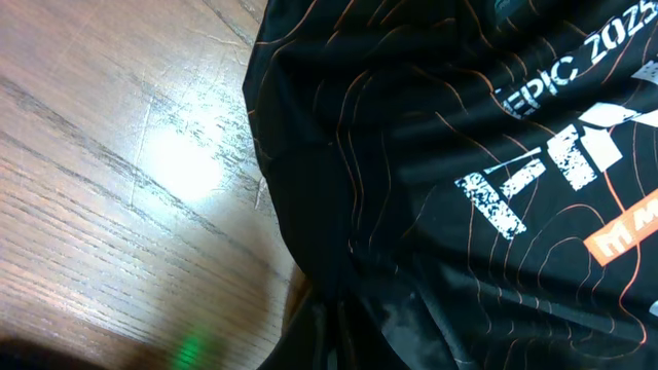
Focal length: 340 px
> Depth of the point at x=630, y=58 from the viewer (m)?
0.137
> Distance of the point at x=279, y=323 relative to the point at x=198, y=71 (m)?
0.135
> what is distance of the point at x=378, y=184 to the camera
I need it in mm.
151
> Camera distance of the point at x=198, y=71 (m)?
0.129
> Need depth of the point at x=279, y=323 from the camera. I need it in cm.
18.5
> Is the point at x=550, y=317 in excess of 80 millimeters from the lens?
Yes
